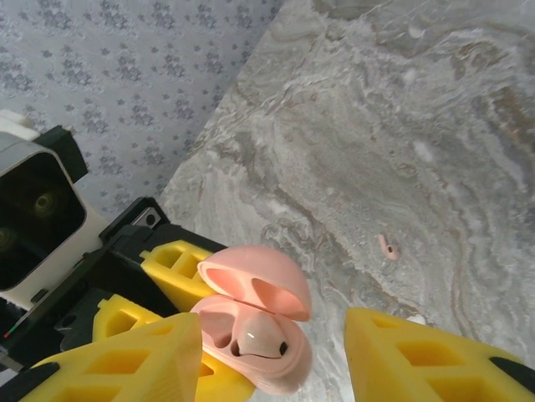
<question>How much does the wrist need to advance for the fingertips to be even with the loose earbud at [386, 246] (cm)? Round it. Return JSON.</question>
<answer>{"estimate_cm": 21}</answer>
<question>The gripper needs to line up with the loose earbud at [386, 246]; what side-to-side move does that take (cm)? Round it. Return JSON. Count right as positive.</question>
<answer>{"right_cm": 12}</answer>
